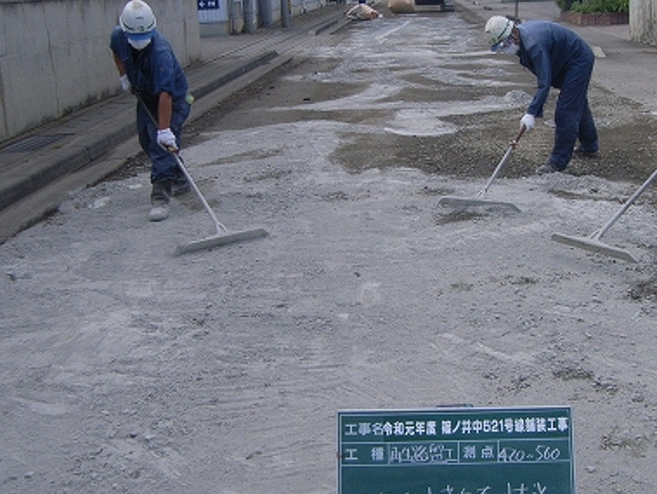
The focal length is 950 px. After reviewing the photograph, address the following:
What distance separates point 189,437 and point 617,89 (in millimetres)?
10960

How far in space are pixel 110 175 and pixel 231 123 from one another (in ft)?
9.89

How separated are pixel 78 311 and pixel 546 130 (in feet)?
20.6

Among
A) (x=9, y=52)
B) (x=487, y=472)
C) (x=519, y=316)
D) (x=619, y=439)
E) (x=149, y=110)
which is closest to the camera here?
(x=487, y=472)

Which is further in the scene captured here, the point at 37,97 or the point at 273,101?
the point at 273,101

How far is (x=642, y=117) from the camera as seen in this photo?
10.8 m

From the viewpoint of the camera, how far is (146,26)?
7270 mm

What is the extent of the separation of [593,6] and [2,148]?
2170 centimetres

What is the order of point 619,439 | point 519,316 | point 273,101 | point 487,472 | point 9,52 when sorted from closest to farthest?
point 487,472
point 619,439
point 519,316
point 9,52
point 273,101

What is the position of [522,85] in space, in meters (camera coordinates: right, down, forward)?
(2.97, -2.46, 14.30)

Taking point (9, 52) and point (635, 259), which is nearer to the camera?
point (635, 259)

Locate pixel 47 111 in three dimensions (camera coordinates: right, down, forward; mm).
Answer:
(-3317, -1612, 11553)

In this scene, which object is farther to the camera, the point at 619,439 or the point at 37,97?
the point at 37,97

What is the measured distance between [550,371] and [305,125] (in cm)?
734

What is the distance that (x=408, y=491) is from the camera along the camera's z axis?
2754 mm

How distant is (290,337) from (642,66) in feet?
43.7

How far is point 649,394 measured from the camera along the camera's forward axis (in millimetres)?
3989

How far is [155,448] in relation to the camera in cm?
382

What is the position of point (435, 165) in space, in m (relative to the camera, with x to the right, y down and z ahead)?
(0.97, -0.73, 8.51)

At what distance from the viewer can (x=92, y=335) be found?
5.00 meters

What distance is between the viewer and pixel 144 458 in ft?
12.3

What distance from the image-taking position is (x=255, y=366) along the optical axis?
14.7 feet

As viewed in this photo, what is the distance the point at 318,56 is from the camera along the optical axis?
21277 millimetres
